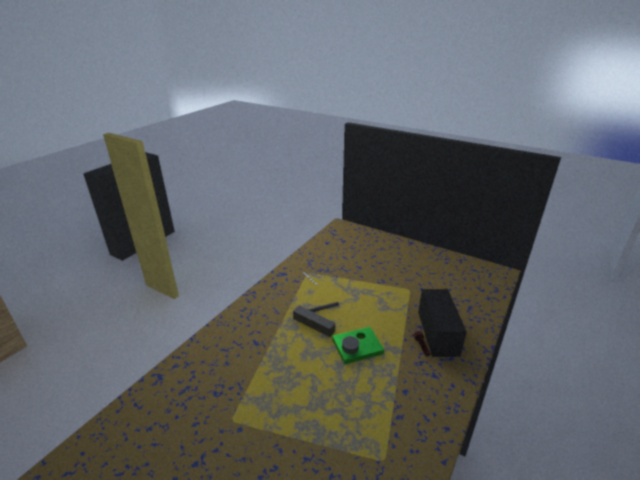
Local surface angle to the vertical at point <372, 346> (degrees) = 89
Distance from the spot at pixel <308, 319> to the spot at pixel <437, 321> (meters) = 0.260
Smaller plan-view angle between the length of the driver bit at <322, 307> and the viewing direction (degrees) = 70
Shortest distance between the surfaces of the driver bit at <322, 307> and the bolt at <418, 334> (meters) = 0.177
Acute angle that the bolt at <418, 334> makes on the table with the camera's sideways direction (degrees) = 82
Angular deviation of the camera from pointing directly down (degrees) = 58
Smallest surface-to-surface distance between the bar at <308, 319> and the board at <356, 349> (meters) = 0.009
